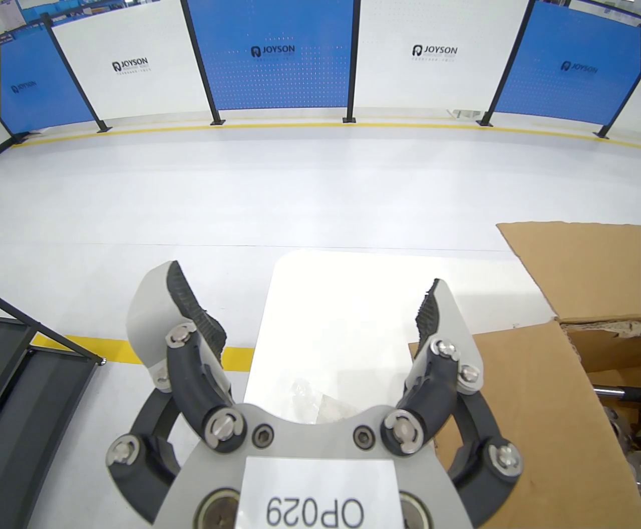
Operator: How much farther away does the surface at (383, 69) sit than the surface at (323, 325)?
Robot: 1.77 m
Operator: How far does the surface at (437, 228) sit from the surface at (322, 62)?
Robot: 1.90 m
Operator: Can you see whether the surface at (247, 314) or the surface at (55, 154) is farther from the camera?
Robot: the surface at (55, 154)
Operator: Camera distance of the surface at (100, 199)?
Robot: 1.74 m
